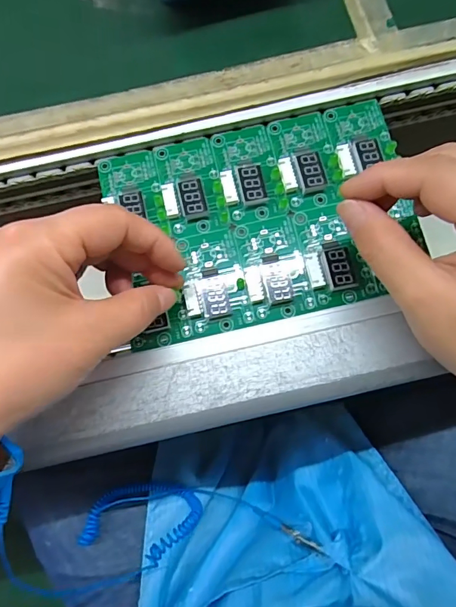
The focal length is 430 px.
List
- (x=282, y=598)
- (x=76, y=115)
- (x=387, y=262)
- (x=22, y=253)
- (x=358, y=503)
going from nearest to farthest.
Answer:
(x=22, y=253) < (x=387, y=262) < (x=76, y=115) < (x=282, y=598) < (x=358, y=503)

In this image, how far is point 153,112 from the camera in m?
0.264

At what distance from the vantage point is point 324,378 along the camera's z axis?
23.0 centimetres

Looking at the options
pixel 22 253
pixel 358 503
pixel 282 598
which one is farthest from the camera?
pixel 358 503

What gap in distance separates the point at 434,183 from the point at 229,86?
149mm

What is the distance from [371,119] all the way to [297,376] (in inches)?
6.74

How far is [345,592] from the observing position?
31.1cm

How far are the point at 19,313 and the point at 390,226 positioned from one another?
16.0 cm

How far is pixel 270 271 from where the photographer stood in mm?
252

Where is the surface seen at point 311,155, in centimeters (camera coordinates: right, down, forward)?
(5.1, -9.0, 26.1)

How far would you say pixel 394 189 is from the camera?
184mm

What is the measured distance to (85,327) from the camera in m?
0.178

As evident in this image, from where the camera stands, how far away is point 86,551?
1.252 feet

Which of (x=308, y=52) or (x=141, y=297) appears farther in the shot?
(x=308, y=52)

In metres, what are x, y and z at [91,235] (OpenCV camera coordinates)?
(-0.057, -0.028, 0.180)

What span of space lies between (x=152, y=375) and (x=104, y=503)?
0.737 feet

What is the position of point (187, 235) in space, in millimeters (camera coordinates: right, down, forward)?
(-25, -41, 260)

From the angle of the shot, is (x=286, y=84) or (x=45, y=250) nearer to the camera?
(x=45, y=250)

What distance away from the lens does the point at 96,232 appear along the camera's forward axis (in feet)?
0.594

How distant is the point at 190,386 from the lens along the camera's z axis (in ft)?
0.754

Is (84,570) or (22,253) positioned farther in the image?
(84,570)

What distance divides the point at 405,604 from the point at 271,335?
0.230 m

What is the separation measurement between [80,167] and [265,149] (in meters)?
0.119
